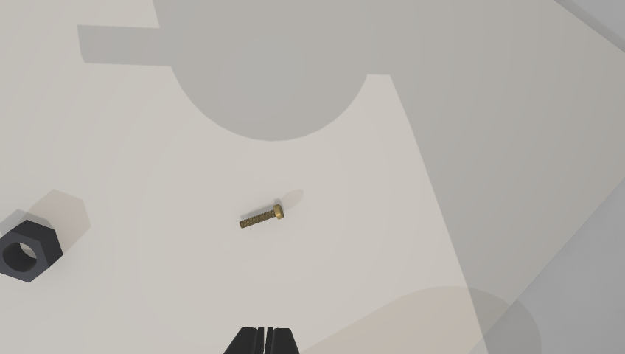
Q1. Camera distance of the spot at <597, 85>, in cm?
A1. 20.6 cm.

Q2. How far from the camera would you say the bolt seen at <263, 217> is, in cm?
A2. 22.1 cm.

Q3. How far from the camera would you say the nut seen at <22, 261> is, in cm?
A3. 22.9 cm.

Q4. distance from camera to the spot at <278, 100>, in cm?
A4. 20.8 cm.

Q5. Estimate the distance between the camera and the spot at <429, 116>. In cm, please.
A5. 21.0 cm.

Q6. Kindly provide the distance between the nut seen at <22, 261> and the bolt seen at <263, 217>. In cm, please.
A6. 12.9 cm.

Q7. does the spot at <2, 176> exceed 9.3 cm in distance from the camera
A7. Yes.

